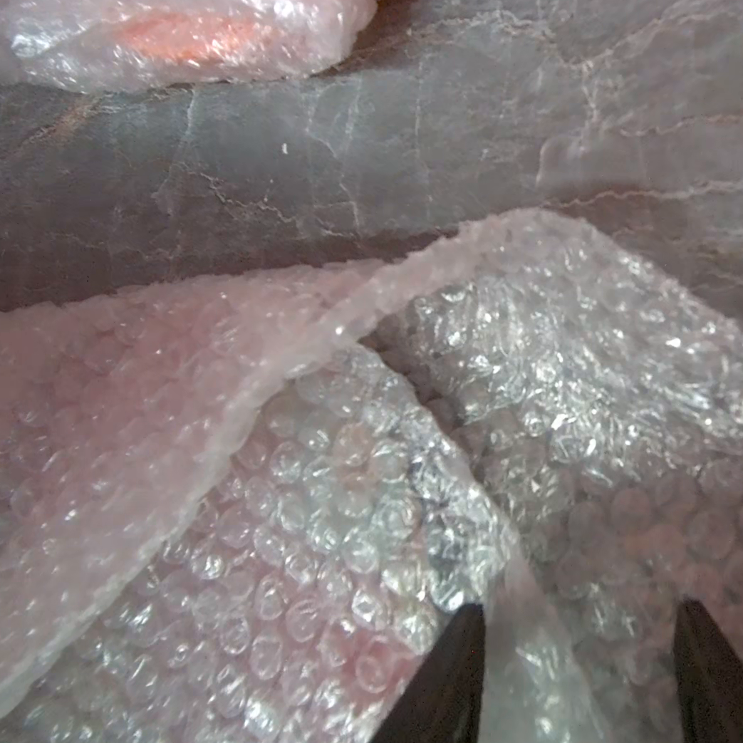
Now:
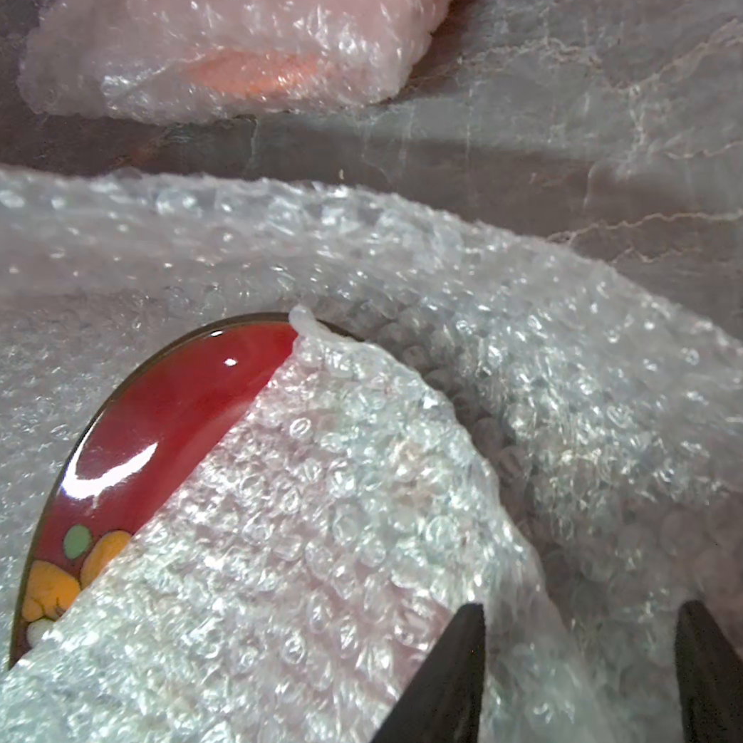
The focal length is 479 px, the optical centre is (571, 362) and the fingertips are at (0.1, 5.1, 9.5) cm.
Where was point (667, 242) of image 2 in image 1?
[619, 220]
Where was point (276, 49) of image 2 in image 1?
[207, 10]
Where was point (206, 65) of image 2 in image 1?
[133, 27]
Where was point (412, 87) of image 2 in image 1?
[359, 58]
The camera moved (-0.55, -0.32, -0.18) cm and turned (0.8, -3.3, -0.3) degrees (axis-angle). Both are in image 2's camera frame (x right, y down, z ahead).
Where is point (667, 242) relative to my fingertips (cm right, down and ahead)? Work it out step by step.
Same point in image 1: (619, 220)
Lens distortion: small, but non-square pixels can throw off triangulation
Estimated depth ≈ 12.7 cm
Right of the camera ≈ 2.5 cm
Down from the camera ≈ -3.0 cm
From the fingertips = (right, down, depth) − fingertips = (2.5, -3.0, 12.7) − (0.1, 5.1, 9.5) = (2.4, -8.1, 3.2) cm
Between the fingers? no
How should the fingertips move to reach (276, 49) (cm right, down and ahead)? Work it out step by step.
Same point in image 1: (207, 10)
Lens distortion: small
Without the rotation = (207, 10) rotated by (-0.8, 3.3, 0.3) degrees = (254, 32)
Parallax in x = 254 − 276 = -22 px
Pixels from centre = 254 − 571 = -317 px
Depth = (focal length × move right − pixels from centre × move ahead) / parallax = (479 × (-0.55) − (-317) × (-0.18)) / (-22) = (-263.45 − 57.06) / (-22) = -320.51 / (-22) = 14.6 cm
Right of the camera ≈ -9.1 cm
Down from the camera ≈ -9.0 cm
From the fingertips = (right, down, depth) − fingertips = (-9.1, -9.0, 14.6) − (0.1, 5.1, 9.5) = (-9.2, -14.1, 5.1) cm
Between the fingers? no
